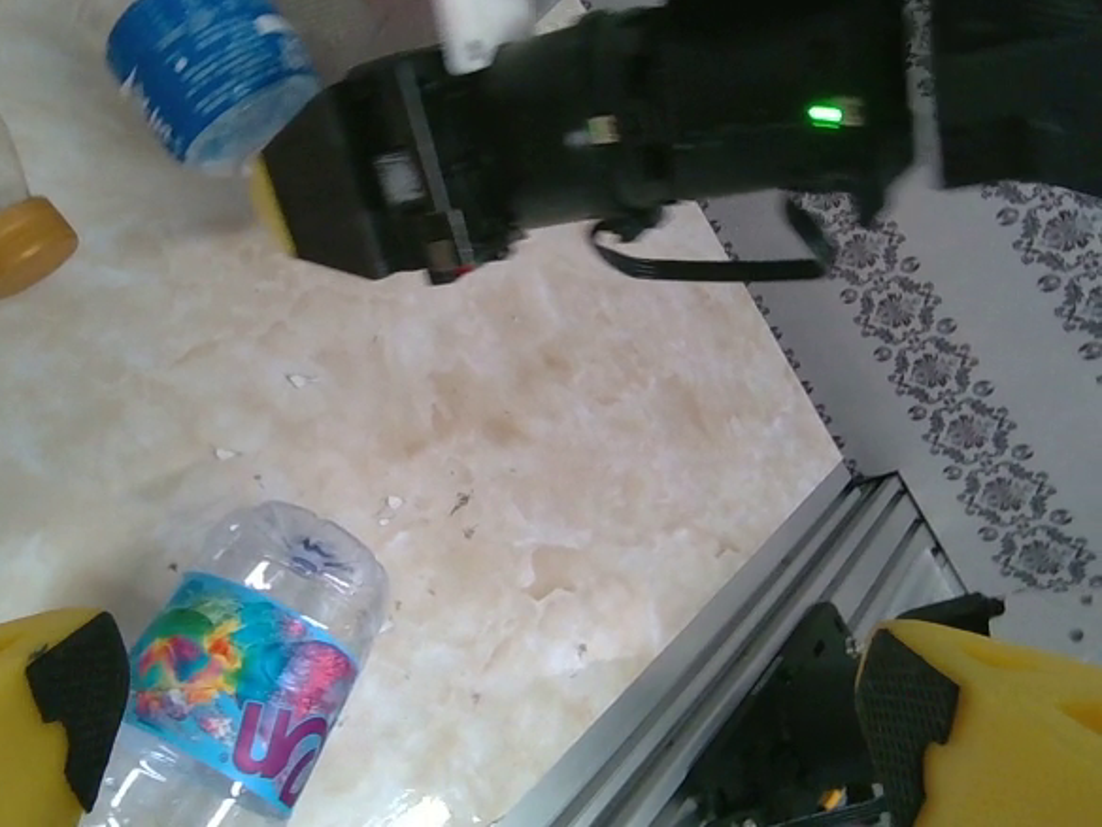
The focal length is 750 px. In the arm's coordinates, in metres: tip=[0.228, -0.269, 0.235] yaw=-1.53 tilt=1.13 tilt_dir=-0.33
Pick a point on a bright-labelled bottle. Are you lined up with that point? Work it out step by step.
Bright-labelled bottle: pixel (244, 667)
Going straight down, the gripper lands at: (147, 741)
Error right in the picture ≈ 0.021 m
Error up in the picture ≈ 0.021 m
Picture right, in the arm's axes = (cos(yaw), sin(yaw)) = (cos(-1.53), sin(-1.53)) = (0.041, -0.999)
Picture up, in the arm's axes = (-sin(yaw), cos(yaw)) = (0.999, 0.041)
Move = error right × picture right + error up × picture up = 0.021 × (0.041, -0.999) + 0.021 × (0.999, 0.041) = (0.022, -0.020) m
Goal = tip + move = (0.228, -0.269) + (0.022, -0.020) = (0.250, -0.289) m
Distance to move = √(0.022² + (-0.020)²) = 0.030 m
Lined up (within 0.02 m)? 0.030 ≥ 0.02, so no
